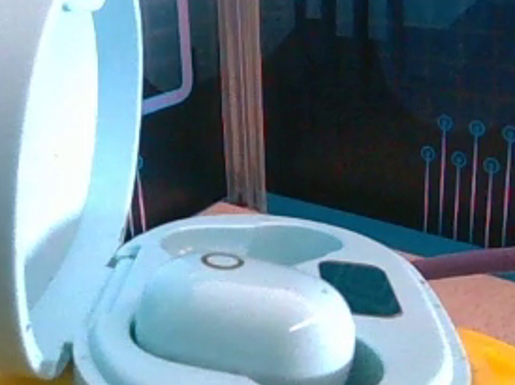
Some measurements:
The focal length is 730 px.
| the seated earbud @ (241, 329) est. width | 1.2 cm |
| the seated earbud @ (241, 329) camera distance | 7.2 cm |
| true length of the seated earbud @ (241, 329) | 2.3 cm |
